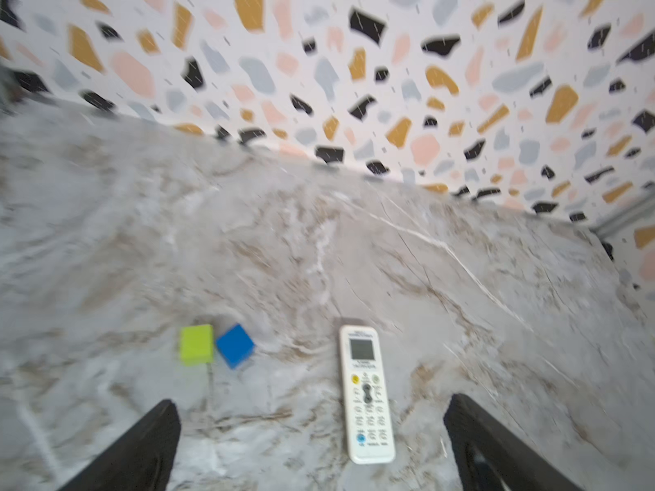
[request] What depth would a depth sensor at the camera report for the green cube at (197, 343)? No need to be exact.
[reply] Approximately 0.27 m
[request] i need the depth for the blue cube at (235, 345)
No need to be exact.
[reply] Approximately 0.28 m
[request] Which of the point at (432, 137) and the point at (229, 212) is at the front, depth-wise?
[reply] The point at (229, 212)
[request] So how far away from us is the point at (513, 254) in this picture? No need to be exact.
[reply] Approximately 0.53 m
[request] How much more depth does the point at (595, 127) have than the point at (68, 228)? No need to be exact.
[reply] Approximately 0.19 m
